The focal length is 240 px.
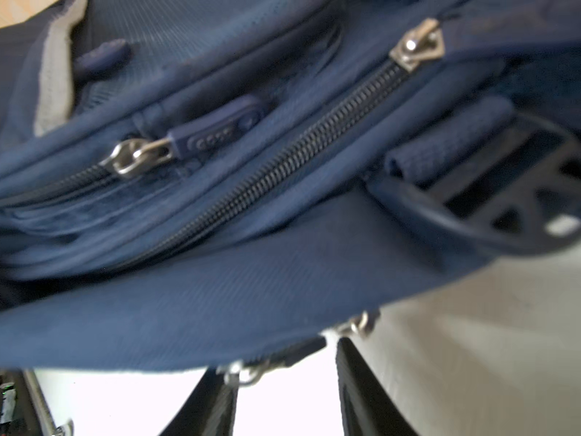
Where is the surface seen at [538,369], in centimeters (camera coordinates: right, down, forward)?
(9.3, 5.3, 9.4)

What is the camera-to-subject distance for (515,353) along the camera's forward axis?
98 millimetres

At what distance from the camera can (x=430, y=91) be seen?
0.199ft

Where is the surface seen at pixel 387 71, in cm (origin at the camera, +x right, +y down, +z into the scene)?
(2.4, -3.5, 6.1)

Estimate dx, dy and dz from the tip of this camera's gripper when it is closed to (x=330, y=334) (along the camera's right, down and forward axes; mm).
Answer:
(25, 12, 42)

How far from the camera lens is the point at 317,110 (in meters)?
0.062

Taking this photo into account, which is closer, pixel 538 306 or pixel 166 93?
pixel 166 93

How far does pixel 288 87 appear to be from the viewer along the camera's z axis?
2.64 inches

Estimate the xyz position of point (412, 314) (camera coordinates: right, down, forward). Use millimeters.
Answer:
(58, 43, 118)

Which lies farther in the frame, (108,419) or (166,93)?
(108,419)

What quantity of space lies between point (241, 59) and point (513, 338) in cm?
13.7

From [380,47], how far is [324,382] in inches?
5.59

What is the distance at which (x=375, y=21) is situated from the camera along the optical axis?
0.217 feet

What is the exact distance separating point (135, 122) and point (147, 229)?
0.025 meters

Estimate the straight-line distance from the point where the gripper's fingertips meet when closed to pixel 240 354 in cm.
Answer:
4.3

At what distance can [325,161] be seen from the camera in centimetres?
6.4

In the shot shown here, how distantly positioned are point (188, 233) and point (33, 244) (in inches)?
1.73

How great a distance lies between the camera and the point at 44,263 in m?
0.064

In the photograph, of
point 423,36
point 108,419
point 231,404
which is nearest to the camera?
point 423,36

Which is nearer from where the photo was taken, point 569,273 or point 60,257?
point 60,257

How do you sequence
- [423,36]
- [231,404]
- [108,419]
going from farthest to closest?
[108,419], [231,404], [423,36]

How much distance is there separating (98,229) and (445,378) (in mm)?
140

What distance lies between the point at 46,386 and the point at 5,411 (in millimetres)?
59

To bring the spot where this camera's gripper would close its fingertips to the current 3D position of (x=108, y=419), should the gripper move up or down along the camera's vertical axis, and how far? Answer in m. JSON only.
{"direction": "down", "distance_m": 0.125}

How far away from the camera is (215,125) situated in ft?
0.198

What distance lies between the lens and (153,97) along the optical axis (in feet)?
0.200

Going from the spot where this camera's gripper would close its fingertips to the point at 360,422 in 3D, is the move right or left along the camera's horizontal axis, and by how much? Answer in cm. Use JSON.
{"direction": "right", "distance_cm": 1.9}
